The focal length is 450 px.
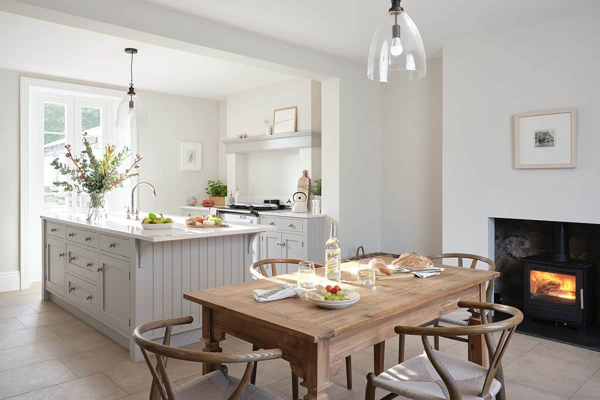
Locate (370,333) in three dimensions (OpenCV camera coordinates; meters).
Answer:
(0.27, 0.51, 1.75)

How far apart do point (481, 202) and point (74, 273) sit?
148 inches

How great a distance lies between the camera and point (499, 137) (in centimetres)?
396

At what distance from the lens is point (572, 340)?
137 inches

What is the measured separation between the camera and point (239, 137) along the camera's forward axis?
21.2 ft

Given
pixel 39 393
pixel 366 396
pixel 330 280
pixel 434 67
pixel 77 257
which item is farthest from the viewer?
pixel 434 67

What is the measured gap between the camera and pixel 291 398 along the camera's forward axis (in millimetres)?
2598

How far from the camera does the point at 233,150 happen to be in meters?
6.49

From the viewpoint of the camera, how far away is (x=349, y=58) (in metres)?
4.83

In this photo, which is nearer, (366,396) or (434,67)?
(366,396)

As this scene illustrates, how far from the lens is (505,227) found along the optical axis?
14.3 feet

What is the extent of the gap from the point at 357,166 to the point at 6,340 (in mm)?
3616

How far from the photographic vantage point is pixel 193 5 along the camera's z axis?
338 centimetres

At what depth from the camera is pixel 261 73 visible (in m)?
5.46

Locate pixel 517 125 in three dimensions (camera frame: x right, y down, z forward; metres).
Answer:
(1.84, -0.63, 3.83)

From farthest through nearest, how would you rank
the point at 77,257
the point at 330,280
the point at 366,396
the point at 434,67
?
the point at 434,67 → the point at 77,257 → the point at 330,280 → the point at 366,396

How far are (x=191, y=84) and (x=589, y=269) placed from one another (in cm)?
492

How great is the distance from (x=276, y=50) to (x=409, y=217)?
7.66ft

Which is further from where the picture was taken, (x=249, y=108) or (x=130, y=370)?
(x=249, y=108)

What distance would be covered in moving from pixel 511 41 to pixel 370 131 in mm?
1741

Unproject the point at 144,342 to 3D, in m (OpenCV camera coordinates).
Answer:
(-0.51, 0.47, 1.50)

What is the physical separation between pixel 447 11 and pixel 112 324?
11.7ft

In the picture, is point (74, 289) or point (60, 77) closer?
point (74, 289)
